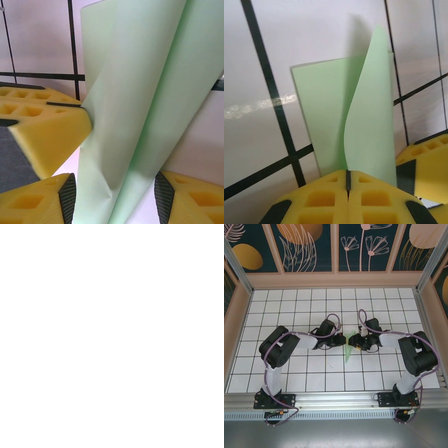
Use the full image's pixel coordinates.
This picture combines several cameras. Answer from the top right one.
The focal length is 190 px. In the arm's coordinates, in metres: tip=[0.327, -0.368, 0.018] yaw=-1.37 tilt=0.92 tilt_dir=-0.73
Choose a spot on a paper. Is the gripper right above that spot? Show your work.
Paper: pixel (369, 107)
Spot straight below the gripper: (336, 176)
Gap right in the picture: about 0.017 m
Gap up in the picture: about 0.038 m
Picture right, in the arm's axes = (cos(yaw), sin(yaw)) = (cos(-1.37), sin(-1.37)) = (0.199, -0.980)
Picture up, in the arm's axes = (-sin(yaw), cos(yaw)) = (0.980, 0.199)
Move = gap right * picture right + gap up * picture up = 0.017 * (0.199, -0.980) + 0.038 * (0.980, 0.199) = (0.041, -0.009) m
Target = tip + move = (0.327, -0.368) + (0.041, -0.009) = (0.368, -0.377) m
Length of the move = sqrt(0.041^2 + (-0.009)^2) = 0.042 m
Lined up (within 0.02 m)? 0.042 >= 0.02, so no
